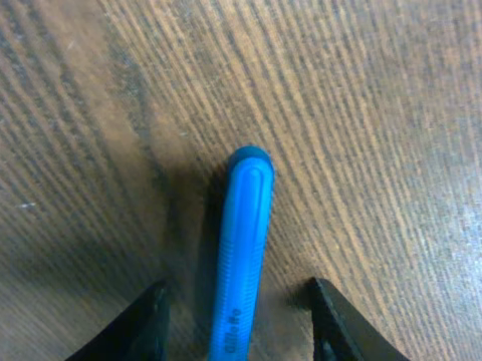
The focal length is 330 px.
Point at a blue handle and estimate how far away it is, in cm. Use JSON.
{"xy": [249, 195], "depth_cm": 7.5}
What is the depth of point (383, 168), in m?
0.080
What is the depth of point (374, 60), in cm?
7.0
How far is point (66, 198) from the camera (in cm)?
8.6
